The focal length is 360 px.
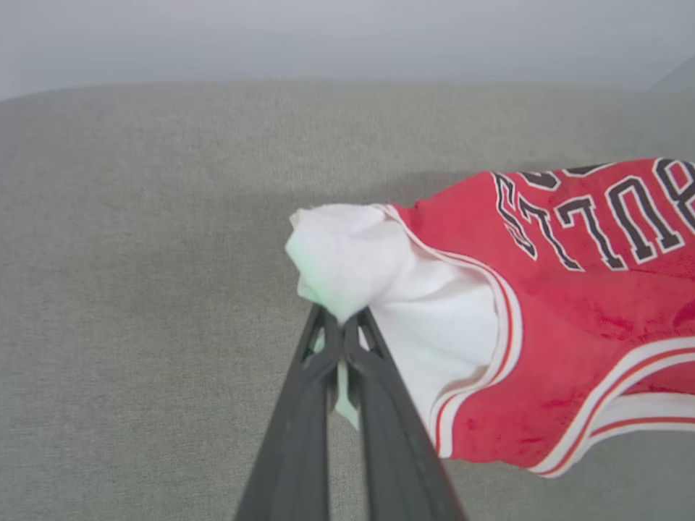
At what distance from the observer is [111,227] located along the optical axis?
284 mm

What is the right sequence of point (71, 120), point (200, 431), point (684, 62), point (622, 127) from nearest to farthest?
point (200, 431) < point (71, 120) < point (622, 127) < point (684, 62)

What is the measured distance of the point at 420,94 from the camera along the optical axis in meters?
0.38

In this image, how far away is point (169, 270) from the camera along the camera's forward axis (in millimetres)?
280

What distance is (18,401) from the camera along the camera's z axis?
0.804 feet

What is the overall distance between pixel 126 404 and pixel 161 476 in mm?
57

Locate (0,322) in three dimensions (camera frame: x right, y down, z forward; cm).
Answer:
(-26.5, 4.7, 25.7)

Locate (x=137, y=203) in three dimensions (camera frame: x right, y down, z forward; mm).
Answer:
(-176, -48, 292)

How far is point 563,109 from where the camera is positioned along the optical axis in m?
0.41

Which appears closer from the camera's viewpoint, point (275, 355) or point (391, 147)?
point (275, 355)

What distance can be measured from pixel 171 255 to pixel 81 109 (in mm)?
175

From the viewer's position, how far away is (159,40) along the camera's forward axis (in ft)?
1.25

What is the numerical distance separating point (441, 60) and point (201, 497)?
0.55 m

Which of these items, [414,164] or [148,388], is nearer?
[148,388]

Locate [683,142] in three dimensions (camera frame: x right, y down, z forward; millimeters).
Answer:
(432, -153, 439)

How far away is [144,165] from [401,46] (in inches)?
13.49

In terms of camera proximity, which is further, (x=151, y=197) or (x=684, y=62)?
(x=684, y=62)

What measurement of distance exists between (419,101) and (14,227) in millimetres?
390

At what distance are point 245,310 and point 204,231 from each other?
0.07m

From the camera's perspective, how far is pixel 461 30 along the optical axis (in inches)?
17.15

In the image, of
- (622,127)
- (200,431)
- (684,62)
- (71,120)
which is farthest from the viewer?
(684,62)

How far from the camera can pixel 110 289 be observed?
271 mm

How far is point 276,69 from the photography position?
44.3 centimetres
